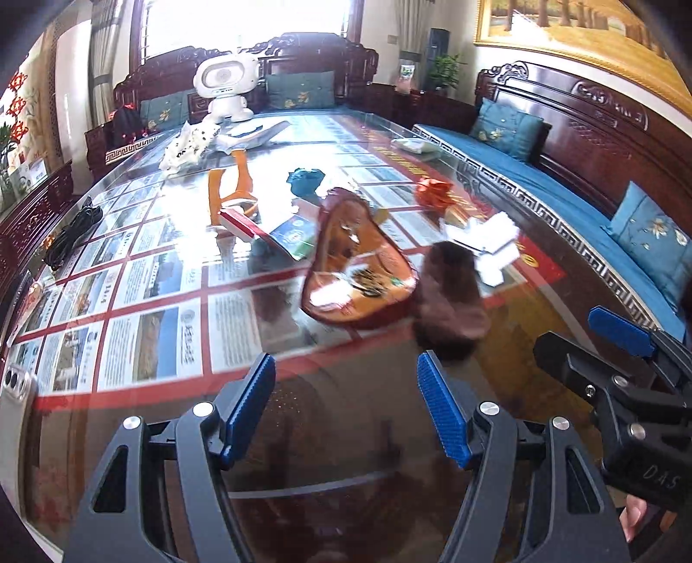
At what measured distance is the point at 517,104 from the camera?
112.3cm

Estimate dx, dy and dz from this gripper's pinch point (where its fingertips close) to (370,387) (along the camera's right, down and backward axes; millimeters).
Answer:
(15, 26, -24)

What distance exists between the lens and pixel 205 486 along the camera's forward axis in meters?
0.043

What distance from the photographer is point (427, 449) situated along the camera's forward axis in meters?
0.127

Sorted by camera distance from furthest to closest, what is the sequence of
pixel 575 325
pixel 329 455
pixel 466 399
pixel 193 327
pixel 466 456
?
1. pixel 575 325
2. pixel 193 327
3. pixel 329 455
4. pixel 466 399
5. pixel 466 456

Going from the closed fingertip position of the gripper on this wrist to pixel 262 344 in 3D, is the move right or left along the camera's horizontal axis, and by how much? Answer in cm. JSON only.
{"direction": "left", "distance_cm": 5.7}

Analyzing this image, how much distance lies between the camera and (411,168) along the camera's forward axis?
1.502 feet

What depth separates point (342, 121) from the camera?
0.817 meters

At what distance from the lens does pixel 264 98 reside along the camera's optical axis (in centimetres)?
151.6

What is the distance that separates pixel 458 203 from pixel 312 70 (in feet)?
6.549

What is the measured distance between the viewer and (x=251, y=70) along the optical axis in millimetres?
675

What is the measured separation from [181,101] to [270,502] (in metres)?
2.244

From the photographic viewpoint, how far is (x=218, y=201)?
0.226 meters

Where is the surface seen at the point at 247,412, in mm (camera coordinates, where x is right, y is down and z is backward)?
(-35, 44, -82)

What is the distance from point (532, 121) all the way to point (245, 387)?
1692mm

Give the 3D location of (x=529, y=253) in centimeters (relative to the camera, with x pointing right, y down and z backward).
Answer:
(23.7, -4.5, -28.5)

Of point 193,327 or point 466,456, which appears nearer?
point 466,456

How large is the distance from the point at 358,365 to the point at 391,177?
1.111ft

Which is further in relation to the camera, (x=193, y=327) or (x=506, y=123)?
(x=506, y=123)

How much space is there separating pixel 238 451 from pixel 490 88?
2.162 metres

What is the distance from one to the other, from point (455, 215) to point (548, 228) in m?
0.203

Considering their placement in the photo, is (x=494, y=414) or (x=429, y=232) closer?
(x=494, y=414)

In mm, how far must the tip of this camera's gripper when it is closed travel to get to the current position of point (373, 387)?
39

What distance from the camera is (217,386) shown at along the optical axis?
143 millimetres

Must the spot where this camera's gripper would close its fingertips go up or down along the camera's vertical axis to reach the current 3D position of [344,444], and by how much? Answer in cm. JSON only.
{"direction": "down", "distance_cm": 5.0}

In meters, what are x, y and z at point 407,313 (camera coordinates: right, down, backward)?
(0.043, 0.018, -0.190)

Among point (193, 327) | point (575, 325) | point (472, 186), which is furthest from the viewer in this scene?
point (472, 186)
